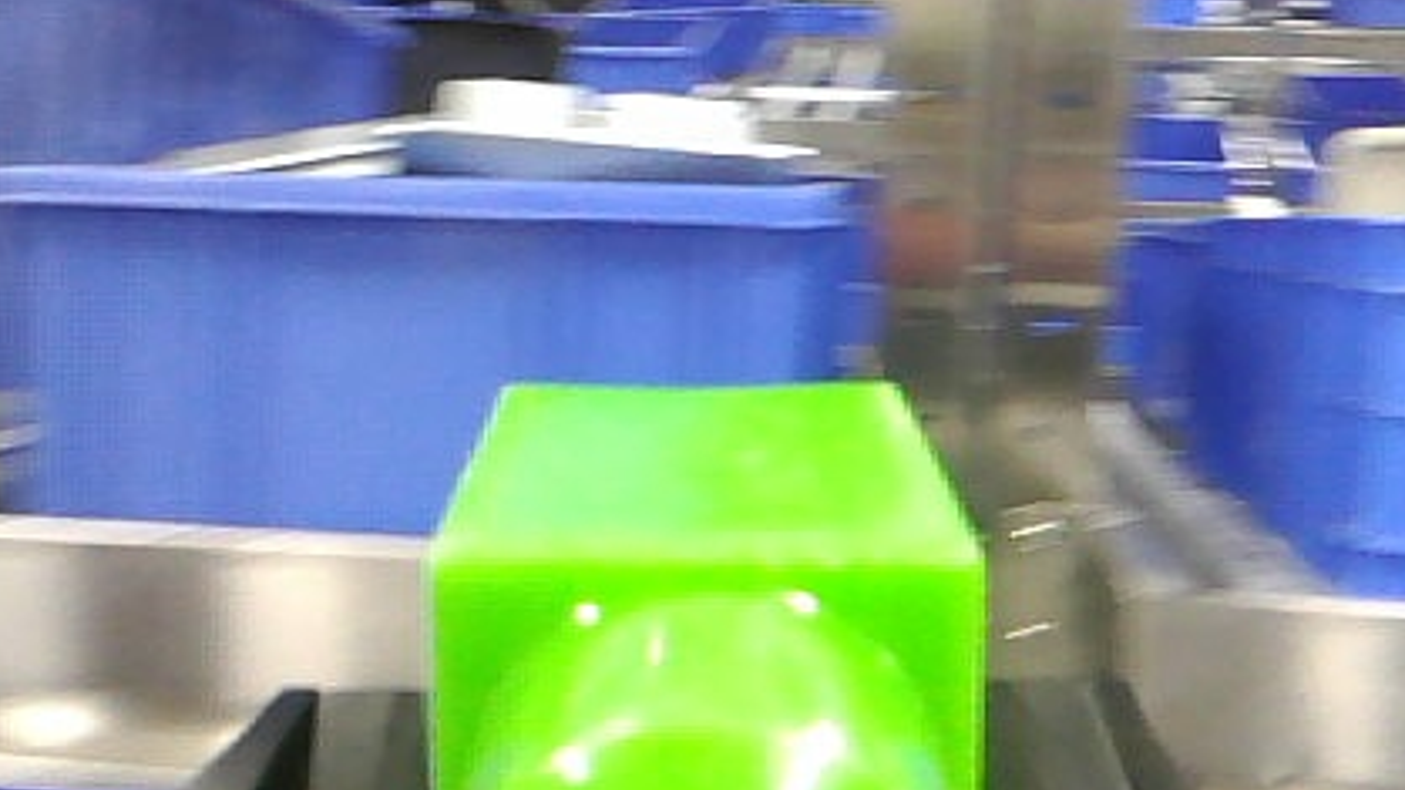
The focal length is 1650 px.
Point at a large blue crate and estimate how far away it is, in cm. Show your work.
Position in the image: (260, 347)
Opposite edges: (32, 347), (845, 361)
Span in pixels = sqrt((845 - 32)**2 + (361 - 347)**2) = 813 px
Physical span ~ 35.3 cm
Depth = focal length * physical span / span in pixels = 1650 * 35.3 / 813 = 71.6 cm
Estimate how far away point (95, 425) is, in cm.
70.7
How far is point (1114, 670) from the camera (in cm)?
63.9
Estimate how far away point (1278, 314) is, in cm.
75.0
